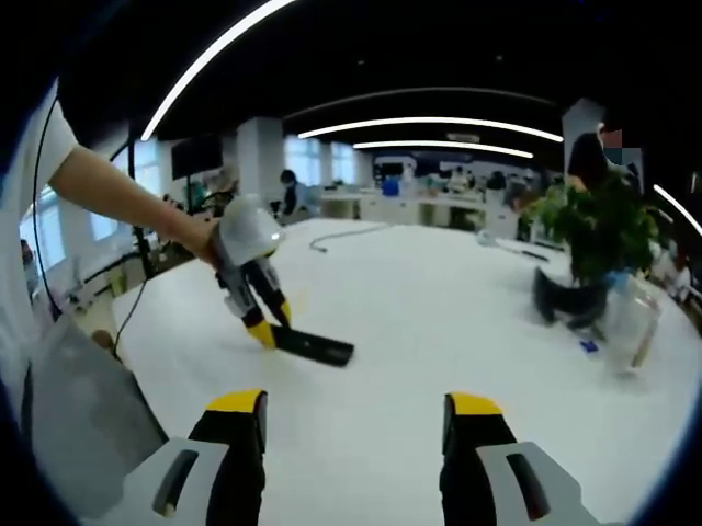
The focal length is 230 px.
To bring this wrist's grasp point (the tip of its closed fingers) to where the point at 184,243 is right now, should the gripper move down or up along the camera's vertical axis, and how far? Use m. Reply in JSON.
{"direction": "up", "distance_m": 0.105}

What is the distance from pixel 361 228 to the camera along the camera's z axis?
1048 millimetres

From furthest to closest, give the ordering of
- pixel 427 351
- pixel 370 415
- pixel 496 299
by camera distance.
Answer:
pixel 496 299 > pixel 427 351 > pixel 370 415

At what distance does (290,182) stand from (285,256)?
7.461ft

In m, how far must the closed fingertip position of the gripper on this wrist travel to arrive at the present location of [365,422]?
0.118

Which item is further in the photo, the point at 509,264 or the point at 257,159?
the point at 257,159

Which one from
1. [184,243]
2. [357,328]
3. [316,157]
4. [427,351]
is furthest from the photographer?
[316,157]

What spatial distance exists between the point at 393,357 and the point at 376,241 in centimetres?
58.5

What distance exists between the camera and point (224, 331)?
35.2 centimetres

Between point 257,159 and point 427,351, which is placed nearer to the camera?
point 427,351

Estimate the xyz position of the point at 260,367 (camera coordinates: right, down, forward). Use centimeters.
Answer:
(-12.3, 11.5, 27.9)

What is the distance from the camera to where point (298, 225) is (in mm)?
1190

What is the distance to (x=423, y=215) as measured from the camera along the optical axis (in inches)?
106.06

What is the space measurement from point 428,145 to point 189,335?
5.372m

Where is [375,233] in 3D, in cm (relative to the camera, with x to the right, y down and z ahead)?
(9.6, -19.8, 93.4)

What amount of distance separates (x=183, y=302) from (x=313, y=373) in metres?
0.391

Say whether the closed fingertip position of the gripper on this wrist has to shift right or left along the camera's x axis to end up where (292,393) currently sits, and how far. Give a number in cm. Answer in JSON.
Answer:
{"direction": "left", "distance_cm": 8.1}

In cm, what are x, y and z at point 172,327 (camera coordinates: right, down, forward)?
(-35.4, 8.9, 35.2)

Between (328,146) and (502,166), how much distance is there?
12.868ft

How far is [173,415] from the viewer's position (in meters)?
0.183

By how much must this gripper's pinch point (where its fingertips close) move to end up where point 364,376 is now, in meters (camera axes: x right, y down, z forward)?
(0.004, 0.060, 0.140)

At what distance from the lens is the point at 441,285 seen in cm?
48.6

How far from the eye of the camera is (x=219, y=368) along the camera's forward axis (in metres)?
0.270

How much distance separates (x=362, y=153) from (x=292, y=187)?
298.2 cm

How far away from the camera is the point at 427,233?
3.061 ft

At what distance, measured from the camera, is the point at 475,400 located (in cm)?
8.7

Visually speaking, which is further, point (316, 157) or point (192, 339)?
point (316, 157)
